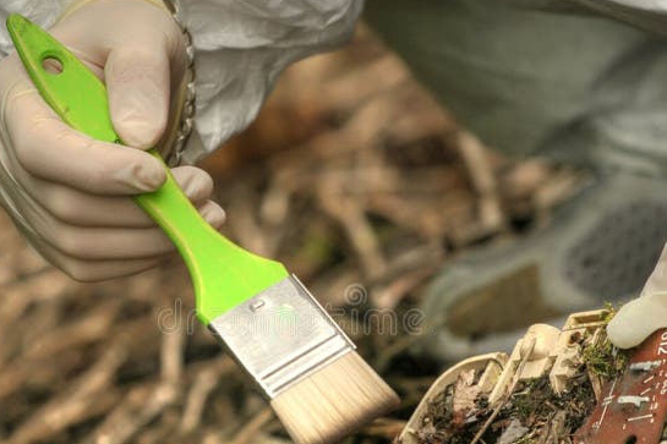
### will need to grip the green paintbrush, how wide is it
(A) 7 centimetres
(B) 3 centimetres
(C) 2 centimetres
B

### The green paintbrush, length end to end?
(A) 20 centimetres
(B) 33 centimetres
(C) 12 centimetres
A

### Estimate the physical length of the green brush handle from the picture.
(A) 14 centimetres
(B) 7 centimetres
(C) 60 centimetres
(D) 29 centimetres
A

